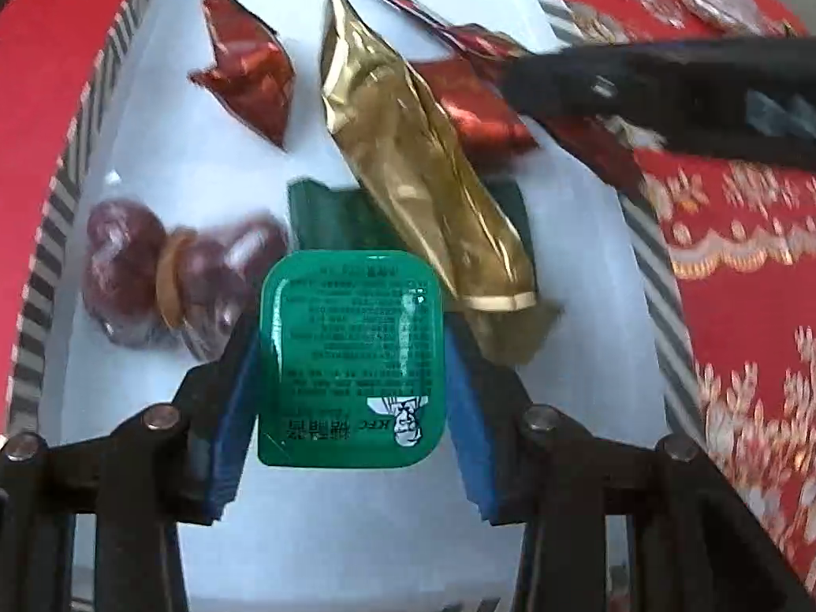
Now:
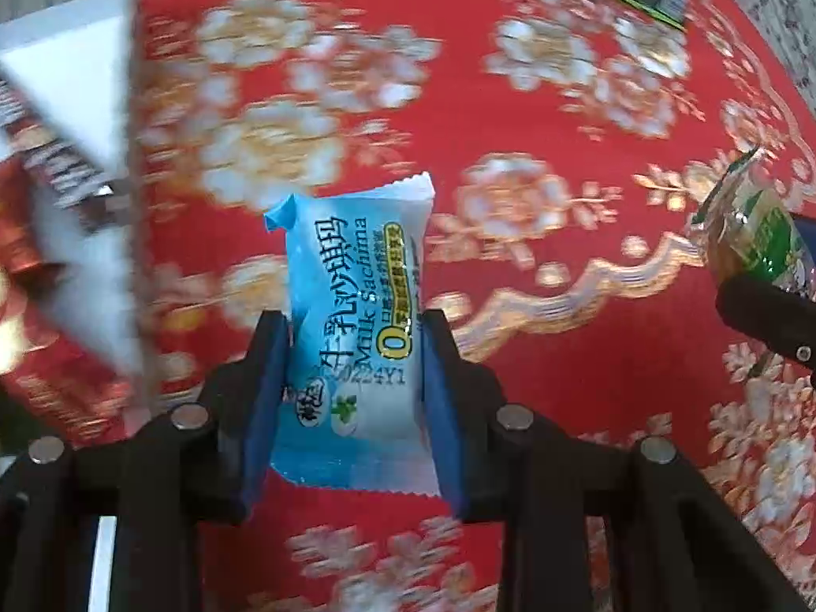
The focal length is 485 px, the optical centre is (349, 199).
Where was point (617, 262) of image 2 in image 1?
[804, 230]
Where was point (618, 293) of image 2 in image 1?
[807, 249]
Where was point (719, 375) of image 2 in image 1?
out of view
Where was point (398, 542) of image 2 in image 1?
[734, 379]
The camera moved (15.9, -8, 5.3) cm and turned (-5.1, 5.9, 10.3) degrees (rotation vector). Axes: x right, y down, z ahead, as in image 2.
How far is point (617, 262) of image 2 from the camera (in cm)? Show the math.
In image 1: (804, 230)
Lens distortion: too large to triangulate
Estimated depth ≈ 19.1 cm
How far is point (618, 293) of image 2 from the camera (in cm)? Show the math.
In image 1: (807, 249)
Lens distortion: too large to triangulate
Estimated depth ≈ 18.4 cm
